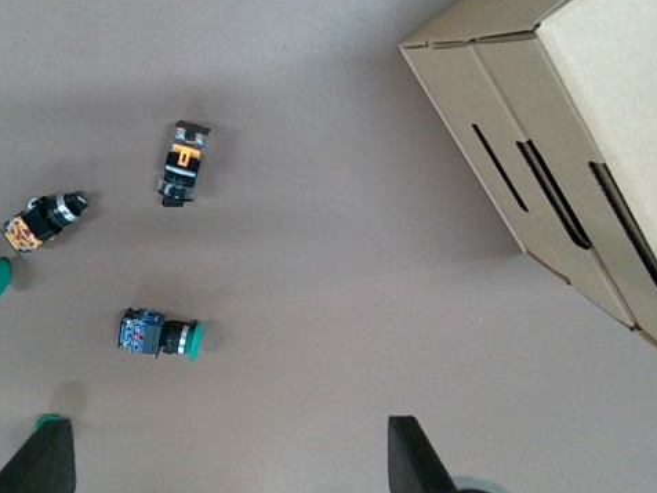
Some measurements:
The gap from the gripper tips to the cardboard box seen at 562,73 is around 20.9 centimetres.
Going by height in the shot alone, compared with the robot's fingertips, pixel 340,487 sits lower.
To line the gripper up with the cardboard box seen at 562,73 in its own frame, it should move 14.5 centimetres to the right and 12.1 centimetres up.
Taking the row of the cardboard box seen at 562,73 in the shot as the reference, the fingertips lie below it.
